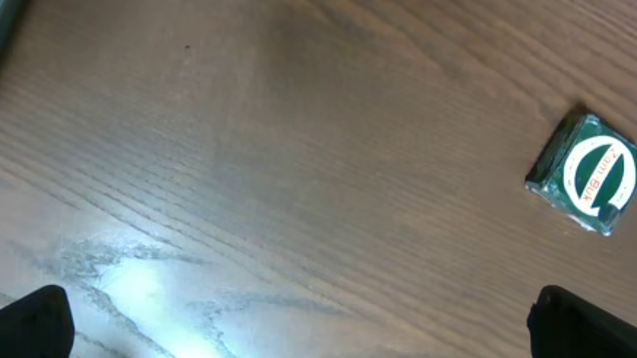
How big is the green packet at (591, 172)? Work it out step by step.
True span ≈ 6.7 cm
Edges: (547, 145), (632, 198)
Span in pixels = √((632 - 547)² + (198 - 145)²) = 100 px
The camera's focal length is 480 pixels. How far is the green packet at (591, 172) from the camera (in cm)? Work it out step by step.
Depth = focal length · true span / span in pixels = 480 · 6.7 / 100 = 32.2 cm
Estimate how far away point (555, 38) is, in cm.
34.7
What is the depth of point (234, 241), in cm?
32.4
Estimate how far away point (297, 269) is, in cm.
33.0
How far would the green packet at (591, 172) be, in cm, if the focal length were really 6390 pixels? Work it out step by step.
Depth = focal length · true span / span in pixels = 6390 · 6.7 / 100 = 428.1 cm
